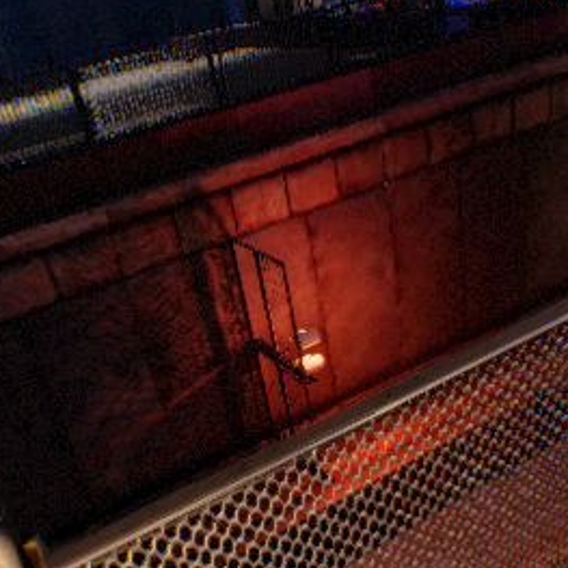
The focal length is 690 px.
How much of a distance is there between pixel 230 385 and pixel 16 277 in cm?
500

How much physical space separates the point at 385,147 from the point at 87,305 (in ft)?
22.8

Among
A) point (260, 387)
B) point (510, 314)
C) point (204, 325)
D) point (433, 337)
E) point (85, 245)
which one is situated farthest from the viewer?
point (510, 314)

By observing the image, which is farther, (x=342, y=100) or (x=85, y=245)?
(x=342, y=100)

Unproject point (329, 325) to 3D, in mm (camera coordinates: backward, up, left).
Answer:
(-15501, -989, -1001)

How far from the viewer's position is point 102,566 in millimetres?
12724

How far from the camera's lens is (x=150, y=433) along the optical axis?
13.9 metres

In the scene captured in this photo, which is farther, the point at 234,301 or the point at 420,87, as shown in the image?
the point at 420,87

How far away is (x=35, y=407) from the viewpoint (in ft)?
41.1

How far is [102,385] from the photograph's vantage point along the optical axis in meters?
13.1

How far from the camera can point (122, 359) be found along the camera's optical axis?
1317 cm

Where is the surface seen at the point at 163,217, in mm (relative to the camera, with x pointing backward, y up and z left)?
(-12807, 1165, 2233)

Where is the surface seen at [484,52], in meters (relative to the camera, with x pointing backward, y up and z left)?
(-15.80, 4.92, -4.34)

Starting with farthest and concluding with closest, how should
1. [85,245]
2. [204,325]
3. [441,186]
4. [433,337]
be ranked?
[433,337] → [441,186] → [204,325] → [85,245]

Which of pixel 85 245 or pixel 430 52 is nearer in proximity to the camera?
pixel 85 245

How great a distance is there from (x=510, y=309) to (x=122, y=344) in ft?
34.5

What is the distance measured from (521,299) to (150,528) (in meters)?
18.2

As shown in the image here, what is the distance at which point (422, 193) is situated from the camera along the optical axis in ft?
51.8

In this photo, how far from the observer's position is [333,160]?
14345mm

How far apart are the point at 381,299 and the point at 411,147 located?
133 inches

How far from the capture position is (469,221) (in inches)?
660

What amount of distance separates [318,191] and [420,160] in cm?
262

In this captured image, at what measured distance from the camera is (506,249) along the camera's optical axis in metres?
17.7
